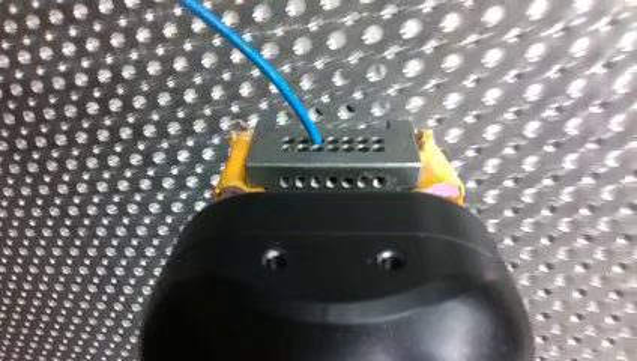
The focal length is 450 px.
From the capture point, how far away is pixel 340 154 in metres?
0.125

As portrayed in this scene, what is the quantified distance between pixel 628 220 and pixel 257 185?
22.8 cm

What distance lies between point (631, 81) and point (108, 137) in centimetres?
32.1

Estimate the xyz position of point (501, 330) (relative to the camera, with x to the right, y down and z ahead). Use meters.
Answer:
(0.029, 0.023, 0.071)

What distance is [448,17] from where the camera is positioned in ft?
0.747

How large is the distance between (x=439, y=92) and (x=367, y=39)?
49 mm

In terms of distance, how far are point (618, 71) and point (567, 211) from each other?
0.264ft

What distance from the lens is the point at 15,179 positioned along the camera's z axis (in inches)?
14.56

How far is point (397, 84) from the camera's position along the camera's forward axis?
251mm

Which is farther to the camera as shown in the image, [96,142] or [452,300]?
[96,142]

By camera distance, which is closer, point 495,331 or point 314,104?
point 495,331

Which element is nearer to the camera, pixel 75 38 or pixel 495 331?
pixel 495 331

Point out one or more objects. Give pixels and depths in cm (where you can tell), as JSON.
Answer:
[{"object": "blue cable", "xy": [248, 51]}, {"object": "grey connector", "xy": [335, 154], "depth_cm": 12.5}]

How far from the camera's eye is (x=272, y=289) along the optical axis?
0.070 meters

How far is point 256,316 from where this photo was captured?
6.8cm

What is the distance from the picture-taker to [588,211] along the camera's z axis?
0.839ft

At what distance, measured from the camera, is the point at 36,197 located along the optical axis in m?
0.374

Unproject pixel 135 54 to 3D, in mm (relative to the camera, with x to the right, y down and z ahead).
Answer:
(-115, -83, 287)
